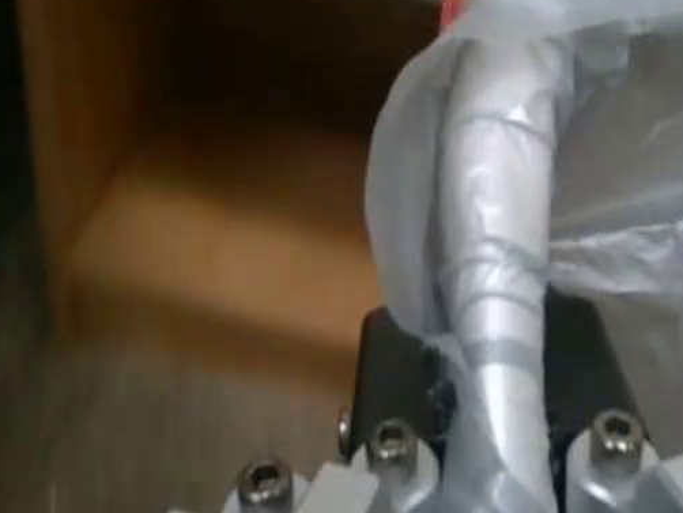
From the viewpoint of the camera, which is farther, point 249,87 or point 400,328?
point 249,87

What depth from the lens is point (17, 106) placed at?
652mm

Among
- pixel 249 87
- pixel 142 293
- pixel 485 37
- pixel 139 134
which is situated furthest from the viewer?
pixel 249 87

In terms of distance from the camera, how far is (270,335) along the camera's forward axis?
1.687 feet

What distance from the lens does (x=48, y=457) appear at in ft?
1.584

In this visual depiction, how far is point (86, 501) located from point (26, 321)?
0.129m

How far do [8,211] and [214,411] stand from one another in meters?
0.226

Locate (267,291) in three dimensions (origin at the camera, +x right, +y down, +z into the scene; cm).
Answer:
(-5.4, 2.0, 51.7)

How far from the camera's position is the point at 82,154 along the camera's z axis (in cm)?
48.1

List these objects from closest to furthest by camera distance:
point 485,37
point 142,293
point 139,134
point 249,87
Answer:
point 485,37
point 142,293
point 139,134
point 249,87

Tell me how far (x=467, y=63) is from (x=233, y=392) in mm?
437

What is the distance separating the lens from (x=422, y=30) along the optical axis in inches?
26.95

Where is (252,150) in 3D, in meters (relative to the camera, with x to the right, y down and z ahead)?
(-0.077, -0.071, 0.607)

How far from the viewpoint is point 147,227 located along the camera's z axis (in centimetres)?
53.2

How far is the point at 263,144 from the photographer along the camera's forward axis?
0.616m

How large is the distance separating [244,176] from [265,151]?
3.5 centimetres

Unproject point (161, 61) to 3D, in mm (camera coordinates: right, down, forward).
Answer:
(-155, -127, 598)

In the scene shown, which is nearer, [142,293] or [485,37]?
[485,37]

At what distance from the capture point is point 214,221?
1.799 feet

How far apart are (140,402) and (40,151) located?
0.513ft

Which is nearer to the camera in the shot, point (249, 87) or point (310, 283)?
point (310, 283)

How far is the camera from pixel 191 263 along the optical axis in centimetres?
52.0

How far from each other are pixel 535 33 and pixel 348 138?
52.2 centimetres
